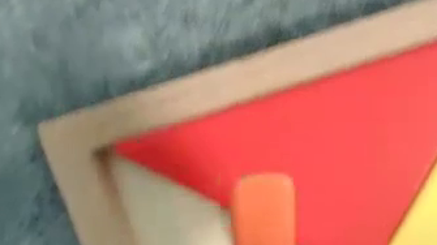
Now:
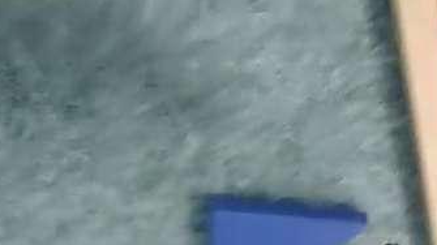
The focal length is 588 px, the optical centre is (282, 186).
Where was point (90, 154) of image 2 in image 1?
out of view
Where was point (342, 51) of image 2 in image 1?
[27, 224]
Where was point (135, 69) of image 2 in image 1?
out of view
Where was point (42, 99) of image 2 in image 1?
out of view
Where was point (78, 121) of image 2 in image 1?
out of view
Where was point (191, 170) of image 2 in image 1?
out of view
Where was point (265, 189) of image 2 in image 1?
out of view
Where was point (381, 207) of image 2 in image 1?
out of view
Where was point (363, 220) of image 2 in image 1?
out of view
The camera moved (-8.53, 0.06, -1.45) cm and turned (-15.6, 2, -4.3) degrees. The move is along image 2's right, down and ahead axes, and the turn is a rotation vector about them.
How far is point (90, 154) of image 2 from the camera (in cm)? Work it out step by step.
In image 1: out of view, so can't triangulate
Depth by eye ≈ 17.3 cm
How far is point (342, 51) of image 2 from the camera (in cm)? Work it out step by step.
In image 1: (27, 224)
Lens distortion: small
Corrected for the turn = (27, 224) rotated by (15.6, -2, 4.3) degrees = (-1, 40)
Shift in x = -1 - 342 = -343 px
Pixels from centre = -1 - 282 = -283 px
Depth = (focal length * move right - pixels from centre * move ahead) / shift = (588 * (-8.53) - (-283) * (-1.45)) / (-343) = (-5015.64 - 410.35) / (-343) = -5425.99 / (-343) = 15.8 cm
